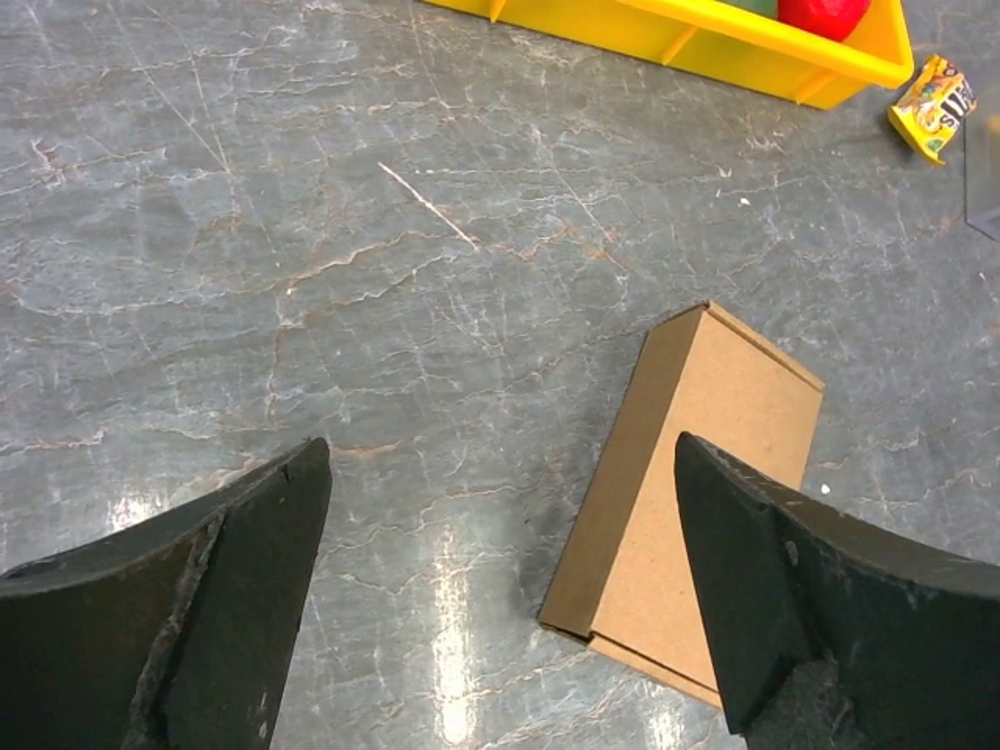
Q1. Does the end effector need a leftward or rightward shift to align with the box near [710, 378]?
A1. Right

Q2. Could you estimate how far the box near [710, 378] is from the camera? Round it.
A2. Around 31 centimetres

